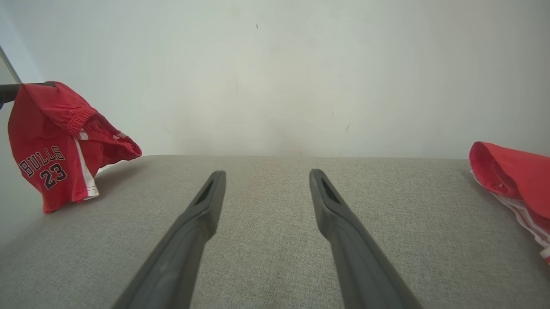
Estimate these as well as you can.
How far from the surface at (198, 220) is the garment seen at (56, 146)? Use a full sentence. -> The Euclidean distance from the garment seen at (56, 146) to the surface at (198, 220) measures 408 millimetres.
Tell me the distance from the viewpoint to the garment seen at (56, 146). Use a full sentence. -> In this image, the depth of the garment seen at (56, 146) is roughly 326 millimetres.
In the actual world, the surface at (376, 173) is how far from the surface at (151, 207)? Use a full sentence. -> Measured point to point, the surface at (376, 173) and the surface at (151, 207) are 323 millimetres apart.
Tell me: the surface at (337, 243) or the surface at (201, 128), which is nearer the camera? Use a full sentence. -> Of the surface at (337, 243) and the surface at (201, 128), the lower depth value goes to the surface at (337, 243).
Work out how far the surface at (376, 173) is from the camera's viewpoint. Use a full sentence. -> Measured from the camera, the surface at (376, 173) is 295 millimetres away.
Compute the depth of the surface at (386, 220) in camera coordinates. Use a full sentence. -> The surface at (386, 220) has a depth from the camera of 214 millimetres.
